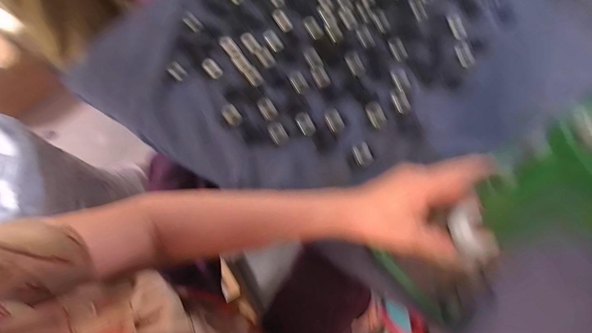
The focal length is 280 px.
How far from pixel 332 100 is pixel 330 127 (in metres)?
0.053

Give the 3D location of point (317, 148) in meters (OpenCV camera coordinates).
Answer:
(0.030, -0.026, 0.393)

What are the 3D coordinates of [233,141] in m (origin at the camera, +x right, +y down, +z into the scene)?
(-0.096, -0.039, 0.432)

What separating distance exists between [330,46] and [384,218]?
315 millimetres

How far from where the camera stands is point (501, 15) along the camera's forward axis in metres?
0.463

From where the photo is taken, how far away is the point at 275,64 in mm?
455

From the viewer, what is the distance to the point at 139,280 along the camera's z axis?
23.7 centimetres

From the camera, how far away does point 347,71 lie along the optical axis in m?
0.437

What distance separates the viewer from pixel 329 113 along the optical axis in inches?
15.67

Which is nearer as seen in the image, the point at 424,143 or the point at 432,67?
the point at 424,143

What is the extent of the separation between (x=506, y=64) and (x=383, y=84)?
184 millimetres

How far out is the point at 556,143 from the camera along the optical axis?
0.456 feet

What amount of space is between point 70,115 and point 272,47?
2.732ft

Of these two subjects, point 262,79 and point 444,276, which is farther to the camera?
point 262,79

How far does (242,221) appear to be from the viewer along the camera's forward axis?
0.962 feet

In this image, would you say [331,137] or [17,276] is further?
[331,137]

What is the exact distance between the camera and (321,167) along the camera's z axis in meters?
0.392

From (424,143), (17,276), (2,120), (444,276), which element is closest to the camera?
(17,276)

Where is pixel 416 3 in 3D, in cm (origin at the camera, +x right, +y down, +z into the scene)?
(20.9, -28.2, 48.6)

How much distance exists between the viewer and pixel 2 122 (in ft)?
1.563

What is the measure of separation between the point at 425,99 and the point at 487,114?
0.087m

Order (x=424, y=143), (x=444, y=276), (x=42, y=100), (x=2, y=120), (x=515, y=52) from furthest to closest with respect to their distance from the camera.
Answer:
(x=42, y=100), (x=2, y=120), (x=515, y=52), (x=424, y=143), (x=444, y=276)

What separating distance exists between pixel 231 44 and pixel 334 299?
0.427 m
